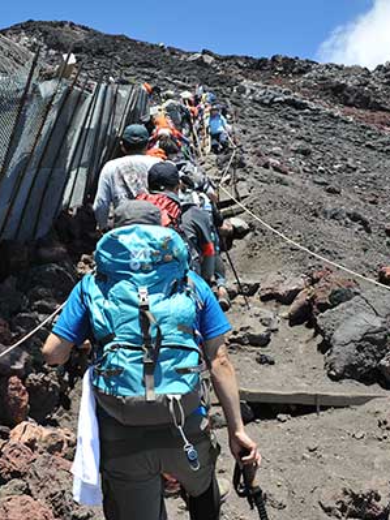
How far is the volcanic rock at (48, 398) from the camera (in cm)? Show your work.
Edges: (43, 370), (43, 421)
True size ≈ 34.6 cm
Size in pixels = 421 − 370 = 51 px
Focal length ≈ 730 px
Depth = focal length × true size ÷ size in pixels = 730 × 34.6 ÷ 51 = 495.3 cm
